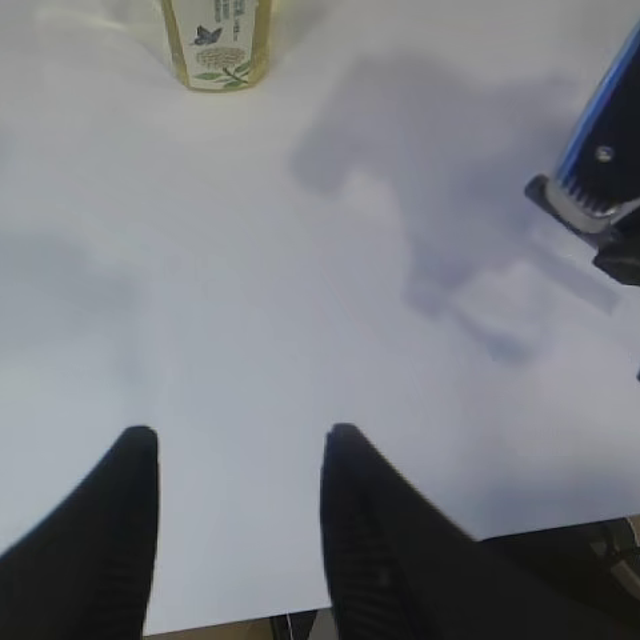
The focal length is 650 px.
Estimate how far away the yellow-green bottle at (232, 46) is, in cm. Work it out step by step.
True size: about 5.8 cm
Opposite edges: (171, 46), (268, 46)
Apparent size = 268 - 171 = 97 px
Depth = focal length * true size / apparent size = 650 * 5.8 / 97 = 38.9 cm
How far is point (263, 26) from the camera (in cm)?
36.8
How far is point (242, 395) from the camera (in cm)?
40.2
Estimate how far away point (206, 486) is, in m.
0.395
